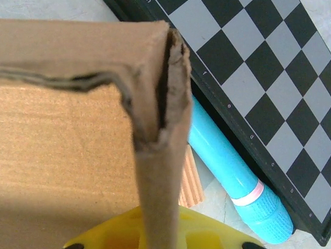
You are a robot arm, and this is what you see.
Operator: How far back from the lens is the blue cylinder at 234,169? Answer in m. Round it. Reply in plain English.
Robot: The camera is separated from the blue cylinder at 234,169 by 0.24 meters.
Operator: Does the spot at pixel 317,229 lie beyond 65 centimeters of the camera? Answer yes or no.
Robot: no
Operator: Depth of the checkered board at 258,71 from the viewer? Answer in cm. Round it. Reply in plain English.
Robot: The checkered board at 258,71 sits 25 centimeters from the camera.
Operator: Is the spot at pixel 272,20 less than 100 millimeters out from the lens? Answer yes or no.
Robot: no
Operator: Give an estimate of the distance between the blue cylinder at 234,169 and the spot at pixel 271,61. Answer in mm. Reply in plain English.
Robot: A straight line from the blue cylinder at 234,169 to the spot at pixel 271,61 would be 121 millimeters long.
